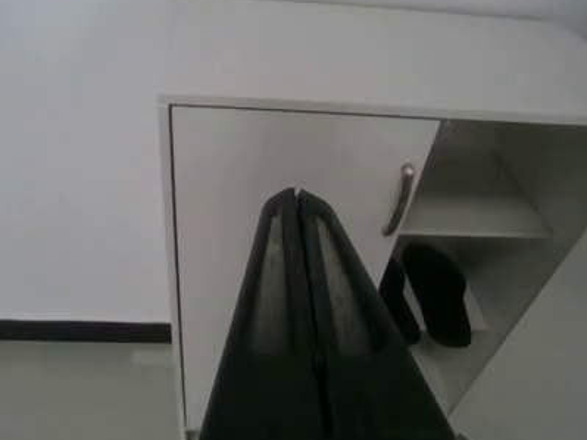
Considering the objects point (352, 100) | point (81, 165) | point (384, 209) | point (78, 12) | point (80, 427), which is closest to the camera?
point (352, 100)

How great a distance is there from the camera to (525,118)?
513 millimetres

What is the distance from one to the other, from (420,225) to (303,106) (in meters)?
0.321

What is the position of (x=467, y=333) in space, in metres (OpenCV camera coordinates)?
(0.306, 0.202, 0.877)

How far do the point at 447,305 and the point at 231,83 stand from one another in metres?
0.633

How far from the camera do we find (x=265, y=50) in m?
0.548

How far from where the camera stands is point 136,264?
1.014 metres

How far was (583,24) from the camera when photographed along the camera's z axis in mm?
794

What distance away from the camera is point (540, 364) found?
80.0cm

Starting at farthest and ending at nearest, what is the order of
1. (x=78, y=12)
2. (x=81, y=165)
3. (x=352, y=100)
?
1. (x=81, y=165)
2. (x=78, y=12)
3. (x=352, y=100)

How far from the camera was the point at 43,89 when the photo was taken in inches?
29.27

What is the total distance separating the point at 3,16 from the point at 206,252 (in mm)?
471

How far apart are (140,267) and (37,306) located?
0.932 ft

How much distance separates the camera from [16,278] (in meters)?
1.005

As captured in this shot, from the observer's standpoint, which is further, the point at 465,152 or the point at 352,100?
the point at 465,152

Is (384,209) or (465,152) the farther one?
(465,152)

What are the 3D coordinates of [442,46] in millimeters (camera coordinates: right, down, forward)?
(186, -220, 626)

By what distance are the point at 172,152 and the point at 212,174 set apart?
1.93 inches

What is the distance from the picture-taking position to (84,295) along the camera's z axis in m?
1.060

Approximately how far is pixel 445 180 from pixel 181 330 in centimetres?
49.2

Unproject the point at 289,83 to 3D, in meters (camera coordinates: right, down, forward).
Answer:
(-0.006, -0.139, 0.491)

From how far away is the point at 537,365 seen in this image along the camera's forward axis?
2.636ft

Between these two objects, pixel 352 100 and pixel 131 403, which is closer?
pixel 352 100
